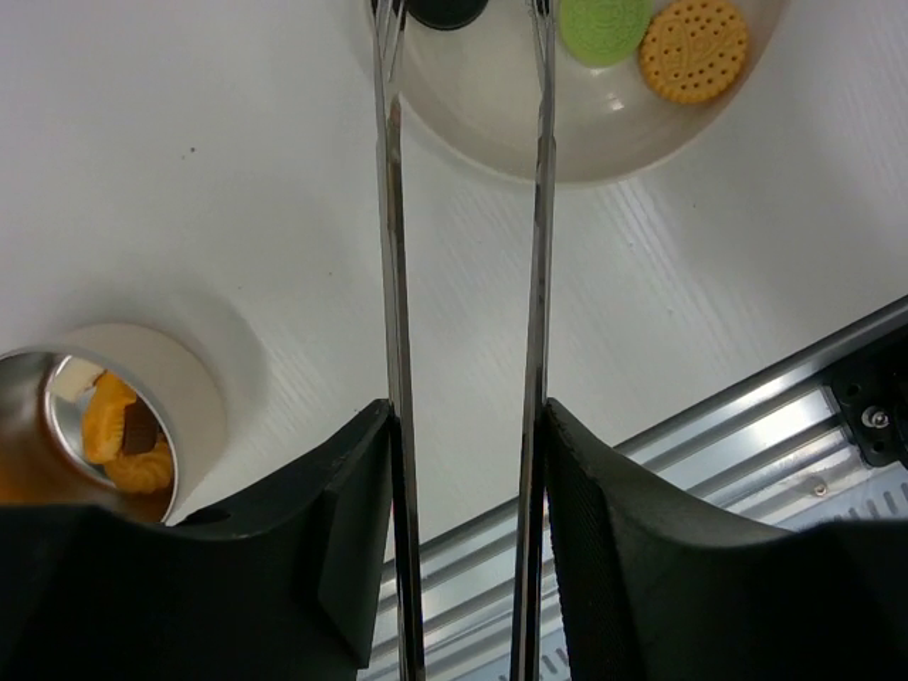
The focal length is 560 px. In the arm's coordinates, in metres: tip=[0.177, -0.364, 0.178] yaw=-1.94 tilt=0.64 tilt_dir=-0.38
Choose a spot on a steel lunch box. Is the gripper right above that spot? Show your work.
Steel lunch box: pixel (57, 412)
Spot straight below the gripper: (467, 306)
Error right in the picture ≈ -0.244 m
Error up in the picture ≈ -0.060 m
Picture right, in the arm's axes = (cos(yaw), sin(yaw)) = (cos(-1.94), sin(-1.94)) = (-0.361, -0.933)
Picture up, in the arm's axes = (-sin(yaw), cos(yaw)) = (0.933, -0.361)
Move = error right × picture right + error up × picture up = -0.244 × (-0.361, -0.933) + (-0.060) × (0.933, -0.361) = (0.032, 0.249) m
New position = tip + move = (0.177, -0.364) + (0.032, 0.249) = (0.209, -0.115) m
Distance to move = √(0.032² + 0.249²) = 0.251 m
Lined up (within 0.02 m)? 0.251 ≥ 0.02, so no
